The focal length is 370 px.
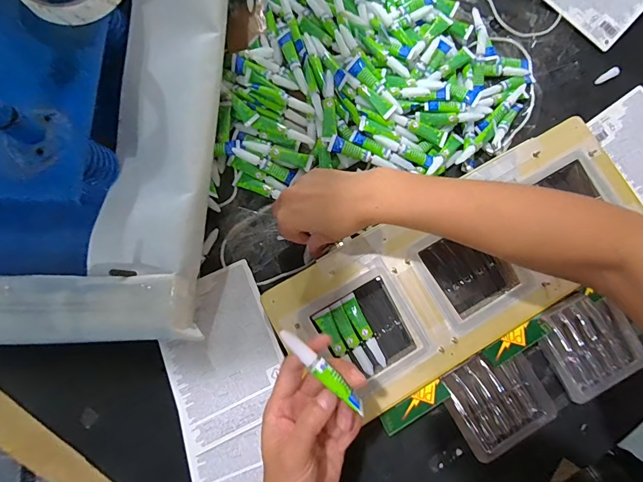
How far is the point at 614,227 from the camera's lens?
0.253 meters

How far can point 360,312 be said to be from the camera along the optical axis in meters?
0.394

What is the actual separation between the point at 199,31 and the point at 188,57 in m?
0.032

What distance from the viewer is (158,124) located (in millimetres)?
381

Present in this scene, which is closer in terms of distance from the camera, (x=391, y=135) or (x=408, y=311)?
(x=408, y=311)

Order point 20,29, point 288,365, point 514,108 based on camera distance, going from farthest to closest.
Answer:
point 514,108 → point 20,29 → point 288,365

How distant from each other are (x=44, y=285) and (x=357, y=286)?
0.285m

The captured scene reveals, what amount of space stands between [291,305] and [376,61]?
30.3cm

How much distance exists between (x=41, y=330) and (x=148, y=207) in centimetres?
14.7

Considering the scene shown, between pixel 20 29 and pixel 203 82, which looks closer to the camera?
pixel 20 29

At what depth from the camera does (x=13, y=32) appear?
0.336m

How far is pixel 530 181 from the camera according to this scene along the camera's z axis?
406mm

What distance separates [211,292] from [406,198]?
0.807 feet

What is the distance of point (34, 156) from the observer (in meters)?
0.311

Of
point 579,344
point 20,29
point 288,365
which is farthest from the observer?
point 579,344

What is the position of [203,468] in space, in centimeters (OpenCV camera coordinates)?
(-11.3, 22.2, 37.4)

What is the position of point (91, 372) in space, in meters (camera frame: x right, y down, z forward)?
(-0.266, 0.154, 0.464)

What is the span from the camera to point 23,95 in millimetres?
318

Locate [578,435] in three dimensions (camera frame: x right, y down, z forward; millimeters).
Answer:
(293, 222, 393)

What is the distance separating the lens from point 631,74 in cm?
45.1

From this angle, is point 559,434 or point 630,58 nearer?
point 559,434

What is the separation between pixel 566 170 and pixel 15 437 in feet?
2.218

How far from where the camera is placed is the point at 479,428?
0.390 meters
